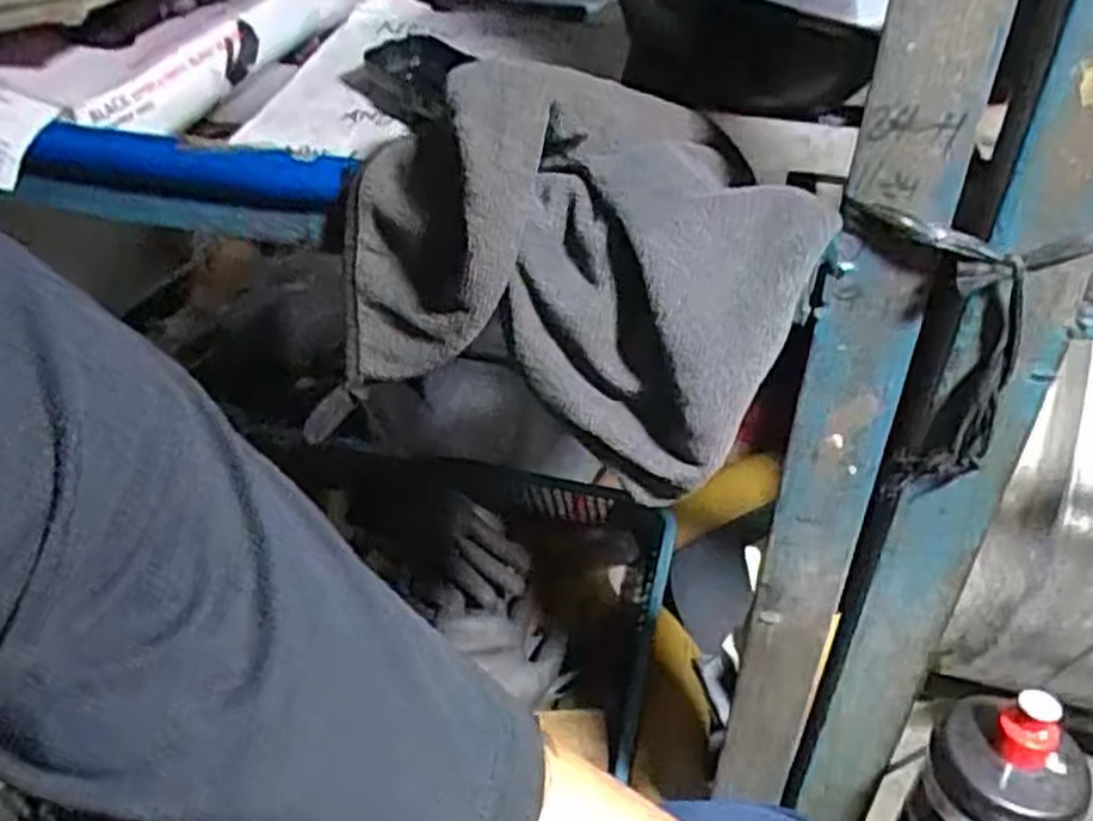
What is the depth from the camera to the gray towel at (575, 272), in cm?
42.4
